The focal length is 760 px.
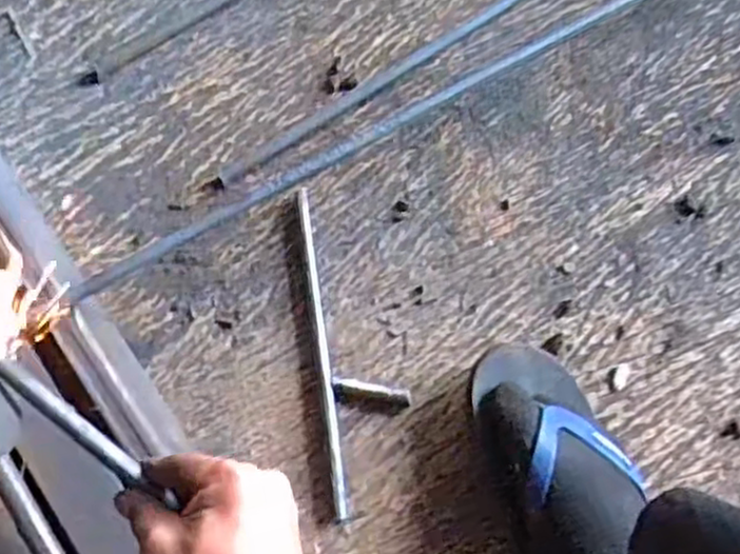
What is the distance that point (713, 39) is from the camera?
2.335ft

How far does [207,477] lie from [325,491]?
0.764ft

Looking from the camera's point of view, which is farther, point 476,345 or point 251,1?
point 251,1

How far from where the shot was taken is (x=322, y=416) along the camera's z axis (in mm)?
612

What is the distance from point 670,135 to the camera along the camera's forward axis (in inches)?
26.97

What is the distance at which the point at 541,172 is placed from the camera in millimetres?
674

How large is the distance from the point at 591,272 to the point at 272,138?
30.4cm

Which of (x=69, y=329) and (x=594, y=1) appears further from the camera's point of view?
(x=594, y=1)

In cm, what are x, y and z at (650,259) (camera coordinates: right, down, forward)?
(24.0, -1.5, 65.0)

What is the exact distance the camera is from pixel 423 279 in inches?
25.46

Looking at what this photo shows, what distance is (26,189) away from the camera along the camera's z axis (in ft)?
2.197

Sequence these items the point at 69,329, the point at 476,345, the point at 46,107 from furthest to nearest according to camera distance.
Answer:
the point at 46,107
the point at 476,345
the point at 69,329

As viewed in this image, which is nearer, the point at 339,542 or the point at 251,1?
the point at 339,542

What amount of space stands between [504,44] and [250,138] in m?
0.251

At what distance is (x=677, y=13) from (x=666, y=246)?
0.232 m

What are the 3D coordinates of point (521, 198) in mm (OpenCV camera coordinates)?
(133, -69, 667)

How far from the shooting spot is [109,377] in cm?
55.4

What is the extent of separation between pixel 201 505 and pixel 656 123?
52.8 cm

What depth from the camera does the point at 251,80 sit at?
70.2 cm

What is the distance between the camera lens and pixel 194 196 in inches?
26.44

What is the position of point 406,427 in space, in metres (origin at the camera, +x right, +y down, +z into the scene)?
(0.029, 0.120, 0.610)

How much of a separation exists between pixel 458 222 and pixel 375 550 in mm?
278

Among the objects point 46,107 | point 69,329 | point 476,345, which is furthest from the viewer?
point 46,107
